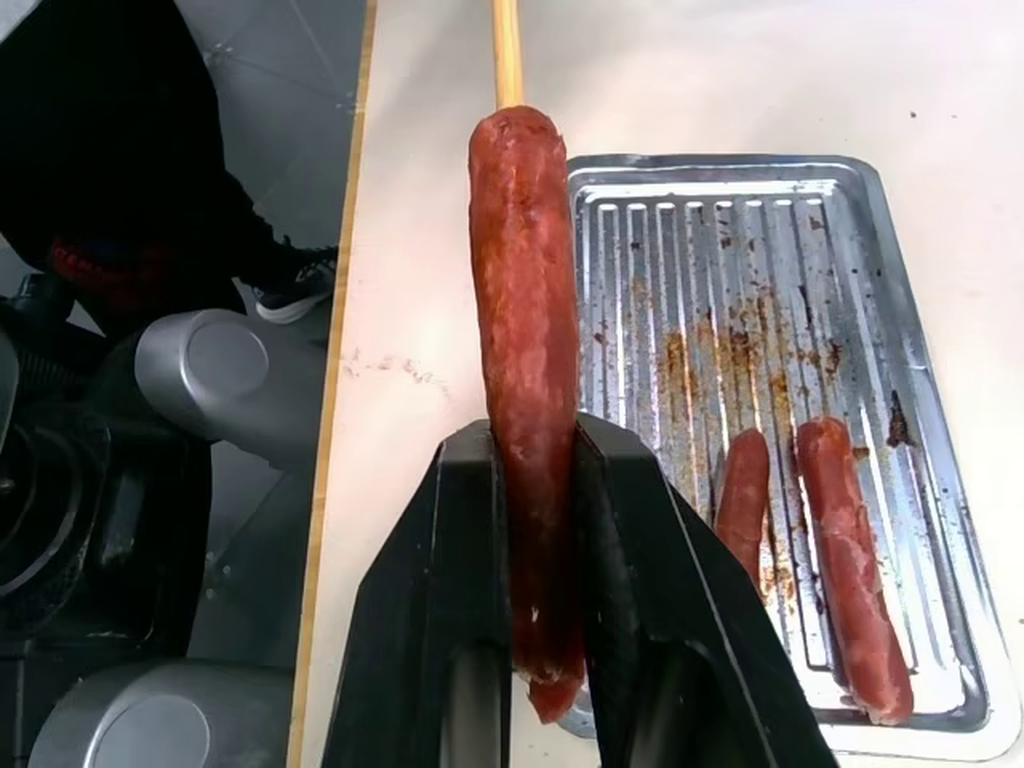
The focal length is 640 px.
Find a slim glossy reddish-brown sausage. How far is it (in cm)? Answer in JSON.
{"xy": [525, 384], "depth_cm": 8.7}
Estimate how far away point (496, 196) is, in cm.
9.6
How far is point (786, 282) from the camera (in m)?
0.255
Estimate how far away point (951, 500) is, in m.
0.215
